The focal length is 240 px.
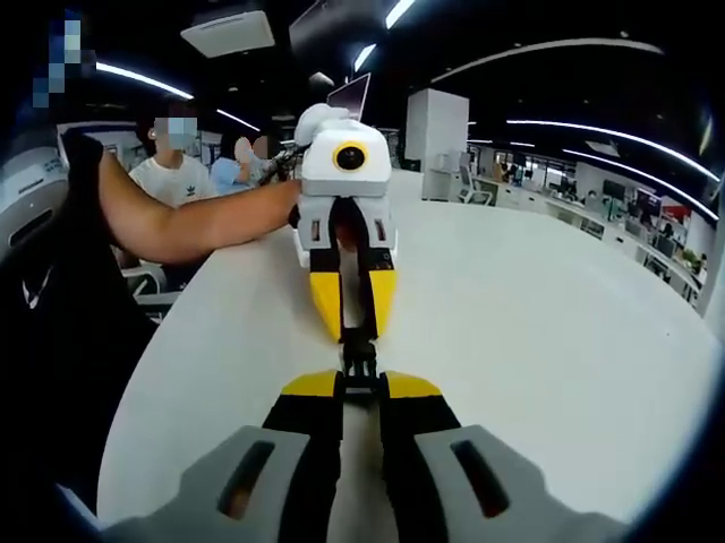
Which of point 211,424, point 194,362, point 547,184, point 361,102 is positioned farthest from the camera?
point 547,184

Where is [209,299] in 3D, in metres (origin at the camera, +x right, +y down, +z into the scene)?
(-0.149, 0.029, 0.194)

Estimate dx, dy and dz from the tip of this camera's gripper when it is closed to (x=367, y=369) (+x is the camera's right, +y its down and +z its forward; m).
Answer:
(-0.008, 0.007, 0.011)

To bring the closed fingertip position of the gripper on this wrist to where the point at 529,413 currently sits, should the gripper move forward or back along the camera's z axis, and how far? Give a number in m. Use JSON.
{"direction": "back", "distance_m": 0.027}

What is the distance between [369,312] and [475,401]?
0.322ft

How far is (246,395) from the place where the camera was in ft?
0.37

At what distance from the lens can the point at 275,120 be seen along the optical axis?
188.07 inches

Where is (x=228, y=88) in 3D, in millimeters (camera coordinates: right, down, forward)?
(-2700, -3640, 3148)

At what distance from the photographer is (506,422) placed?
99 millimetres

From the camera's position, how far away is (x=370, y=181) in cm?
17.7

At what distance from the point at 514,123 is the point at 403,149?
2932 mm

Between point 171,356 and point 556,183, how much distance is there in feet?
18.86

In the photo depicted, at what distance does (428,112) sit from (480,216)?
4.43 metres

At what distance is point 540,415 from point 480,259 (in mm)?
259

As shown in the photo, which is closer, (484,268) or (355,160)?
(355,160)

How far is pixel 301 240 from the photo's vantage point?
0.18 m

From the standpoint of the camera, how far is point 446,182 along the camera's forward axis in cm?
427.2

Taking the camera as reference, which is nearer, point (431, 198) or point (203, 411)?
point (203, 411)

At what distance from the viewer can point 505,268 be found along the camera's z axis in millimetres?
299

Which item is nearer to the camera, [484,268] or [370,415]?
[370,415]

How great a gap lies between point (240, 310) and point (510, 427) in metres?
0.22

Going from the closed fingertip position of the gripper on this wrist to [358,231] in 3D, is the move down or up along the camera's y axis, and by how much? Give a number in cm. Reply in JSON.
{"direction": "up", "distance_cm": 8.8}

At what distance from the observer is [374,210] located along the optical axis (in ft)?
0.66

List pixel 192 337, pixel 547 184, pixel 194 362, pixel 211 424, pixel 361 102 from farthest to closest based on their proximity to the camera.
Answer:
pixel 547 184
pixel 361 102
pixel 192 337
pixel 194 362
pixel 211 424

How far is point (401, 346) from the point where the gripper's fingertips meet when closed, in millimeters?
39

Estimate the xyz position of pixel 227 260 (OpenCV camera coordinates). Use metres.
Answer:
(-0.176, -0.011, 0.273)

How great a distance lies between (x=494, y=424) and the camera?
9.9 centimetres
